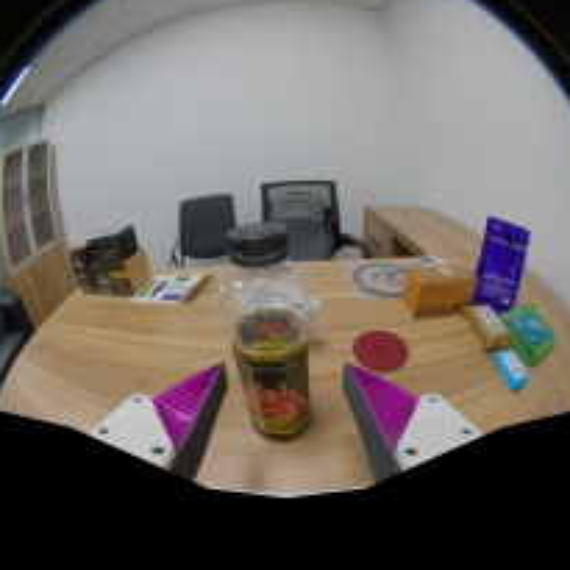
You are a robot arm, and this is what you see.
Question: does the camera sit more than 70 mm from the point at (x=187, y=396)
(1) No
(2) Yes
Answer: (2)

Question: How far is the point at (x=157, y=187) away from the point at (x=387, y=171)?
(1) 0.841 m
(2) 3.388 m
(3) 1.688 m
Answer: (3)

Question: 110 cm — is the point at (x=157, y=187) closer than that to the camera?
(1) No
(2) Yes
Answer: (1)

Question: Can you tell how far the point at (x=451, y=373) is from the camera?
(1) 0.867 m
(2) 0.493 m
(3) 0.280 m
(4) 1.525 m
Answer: (3)

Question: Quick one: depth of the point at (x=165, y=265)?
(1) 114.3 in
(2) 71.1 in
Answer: (2)

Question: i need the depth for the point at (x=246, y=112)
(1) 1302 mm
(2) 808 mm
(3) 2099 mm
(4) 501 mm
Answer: (1)

